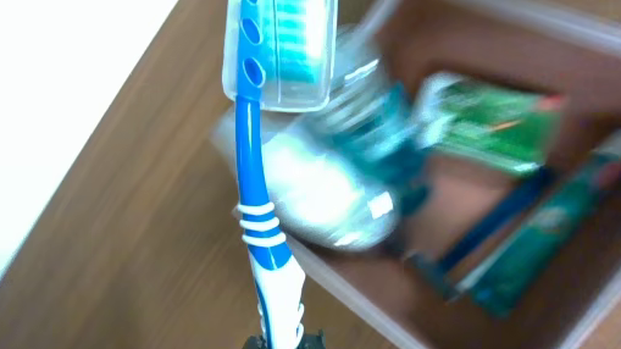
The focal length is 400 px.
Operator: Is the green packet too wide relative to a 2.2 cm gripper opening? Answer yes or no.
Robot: Yes.
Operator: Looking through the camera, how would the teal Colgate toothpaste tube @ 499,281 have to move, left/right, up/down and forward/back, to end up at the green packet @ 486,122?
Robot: Left 0.7 cm, up 10.9 cm and forward 0.4 cm.
